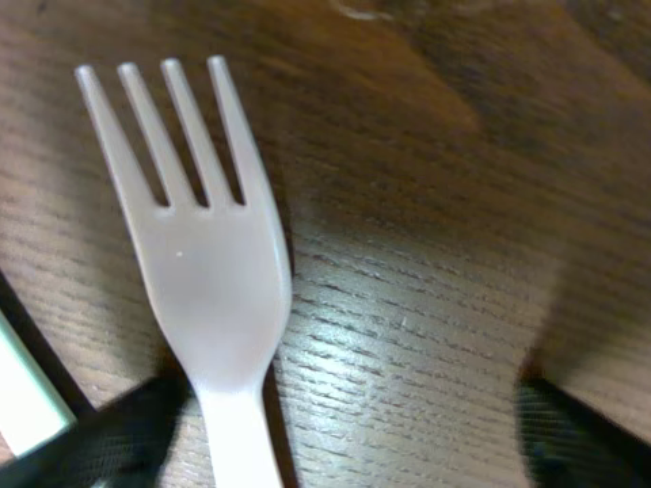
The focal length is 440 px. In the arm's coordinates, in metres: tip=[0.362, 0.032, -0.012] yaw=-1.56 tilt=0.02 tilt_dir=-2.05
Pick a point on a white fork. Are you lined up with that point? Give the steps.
White fork: at (210, 248)
Going straight down, the gripper lands at: (338, 396)
Gap right in the image ≈ -0.024 m
Gap up in the image ≈ 0.036 m
Image right, in the arm's axes = (cos(yaw), sin(yaw)) = (cos(-1.56), sin(-1.56)) = (0.011, -1.000)
Image up, in the arm's axes = (-sin(yaw), cos(yaw)) = (1.000, 0.011)
Move = gap right × image right + gap up × image up = -0.024 × (0.011, -1.000) + 0.036 × (1.000, 0.011) = (0.036, 0.024) m
New position = tip + move = (0.362, 0.032) + (0.036, 0.024) = (0.398, 0.056) m
Distance to move = √(0.036² + 0.024²) = 0.043 m
Lined up (within 0.02 m)? 0.043 ≥ 0.02, so no
